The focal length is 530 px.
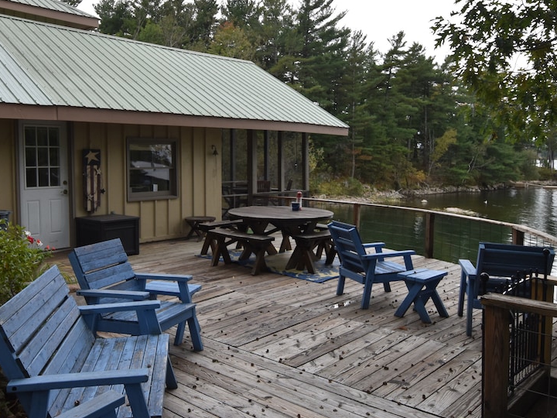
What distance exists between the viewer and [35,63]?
24.8 feet

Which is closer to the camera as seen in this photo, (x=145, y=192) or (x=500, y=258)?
(x=500, y=258)

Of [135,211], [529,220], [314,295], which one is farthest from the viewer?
[529,220]

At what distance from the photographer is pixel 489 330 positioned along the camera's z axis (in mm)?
3125

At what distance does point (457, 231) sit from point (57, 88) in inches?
670

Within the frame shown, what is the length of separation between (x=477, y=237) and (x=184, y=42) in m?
20.7

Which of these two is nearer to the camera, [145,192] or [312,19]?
[145,192]

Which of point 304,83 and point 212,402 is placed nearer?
point 212,402

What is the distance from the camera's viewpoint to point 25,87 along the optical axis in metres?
6.71

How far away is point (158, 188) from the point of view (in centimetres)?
927

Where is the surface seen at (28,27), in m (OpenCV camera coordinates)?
(-4.43, -3.21, 8.70)

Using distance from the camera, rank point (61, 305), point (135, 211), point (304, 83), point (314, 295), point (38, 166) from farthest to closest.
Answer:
point (304, 83) > point (135, 211) > point (38, 166) > point (314, 295) > point (61, 305)

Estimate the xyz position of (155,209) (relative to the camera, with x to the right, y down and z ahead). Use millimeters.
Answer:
(-2193, 7, 9129)

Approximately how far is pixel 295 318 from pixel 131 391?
9.57ft

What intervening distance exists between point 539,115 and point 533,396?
226cm

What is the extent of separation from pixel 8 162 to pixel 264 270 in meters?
3.92

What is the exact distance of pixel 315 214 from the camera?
7.21 meters

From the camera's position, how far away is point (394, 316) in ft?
17.5

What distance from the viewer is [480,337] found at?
195 inches

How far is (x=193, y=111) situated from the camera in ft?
28.1

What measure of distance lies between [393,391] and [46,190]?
5.89 meters

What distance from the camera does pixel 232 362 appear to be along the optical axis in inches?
157

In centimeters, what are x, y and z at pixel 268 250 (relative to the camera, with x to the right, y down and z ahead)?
(-17, 62, 801)
